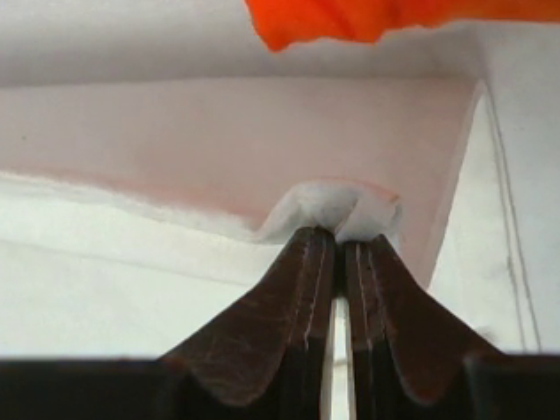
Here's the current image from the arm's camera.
### i need the depth for point column 156, row 123
(Unit: centimeters) Roughly is fine.
~22 centimetres

### Any idea how far point column 156, row 123 is from point column 314, row 133 (centimeters)? Roughly is fine.
~5 centimetres

### Would you say point column 351, row 61 sits under 40 centimetres away from the camera?
yes

### How far is point column 555, row 325 beyond point column 314, row 133 as seen from the camera (centimeters)? Roughly is fine.
~6 centimetres

### Please estimate how far point column 22, row 116 lies from point column 9, row 300. (Unit: centimeters) Roughly is fine.
~9 centimetres

### Is point column 9, row 300 or is point column 22, row 116 the farther one from the camera?
point column 9, row 300

